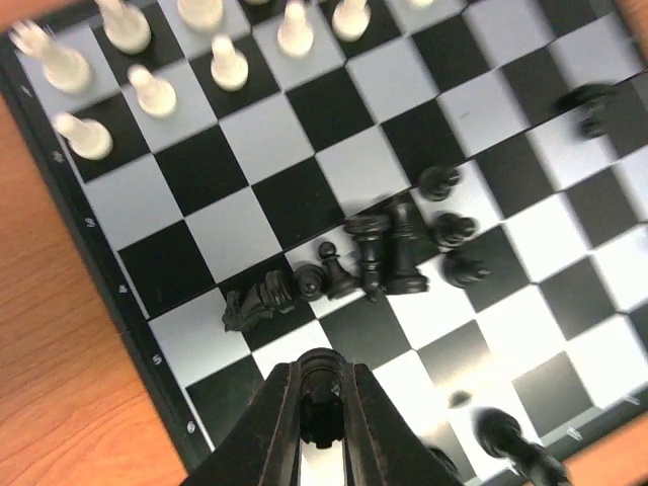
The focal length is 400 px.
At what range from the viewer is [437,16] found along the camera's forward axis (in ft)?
0.60

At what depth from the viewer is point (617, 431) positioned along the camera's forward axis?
0.18m

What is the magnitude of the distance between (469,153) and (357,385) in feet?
0.45

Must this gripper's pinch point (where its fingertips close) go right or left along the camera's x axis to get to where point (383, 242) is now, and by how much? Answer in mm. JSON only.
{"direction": "right", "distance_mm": 25}

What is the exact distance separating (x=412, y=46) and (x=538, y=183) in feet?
0.28

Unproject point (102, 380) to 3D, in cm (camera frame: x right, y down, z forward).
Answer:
(-9.9, 6.1, 17.8)

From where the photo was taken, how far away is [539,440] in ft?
0.57

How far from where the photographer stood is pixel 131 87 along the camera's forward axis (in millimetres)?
170

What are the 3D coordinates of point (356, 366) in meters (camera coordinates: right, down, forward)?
(0.008, 0.027, 0.088)

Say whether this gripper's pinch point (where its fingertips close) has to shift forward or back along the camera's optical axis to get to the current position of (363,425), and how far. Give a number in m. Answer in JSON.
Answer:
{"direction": "back", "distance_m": 0.033}

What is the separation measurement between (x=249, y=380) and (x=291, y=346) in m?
0.02

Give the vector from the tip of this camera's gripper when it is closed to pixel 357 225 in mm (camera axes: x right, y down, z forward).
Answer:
(14, -42, 62)

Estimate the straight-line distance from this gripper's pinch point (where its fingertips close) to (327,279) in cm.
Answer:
7.2

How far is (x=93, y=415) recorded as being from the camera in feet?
0.58

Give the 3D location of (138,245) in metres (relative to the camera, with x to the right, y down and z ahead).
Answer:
(-0.077, 0.000, 0.167)

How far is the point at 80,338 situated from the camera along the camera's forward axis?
179 millimetres

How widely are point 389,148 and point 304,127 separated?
0.128 ft

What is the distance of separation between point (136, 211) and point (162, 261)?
2.4 cm

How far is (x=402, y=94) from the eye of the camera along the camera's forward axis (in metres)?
0.18

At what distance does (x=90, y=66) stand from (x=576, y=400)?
260 mm

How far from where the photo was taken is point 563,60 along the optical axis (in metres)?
0.18

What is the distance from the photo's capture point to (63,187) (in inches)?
6.57
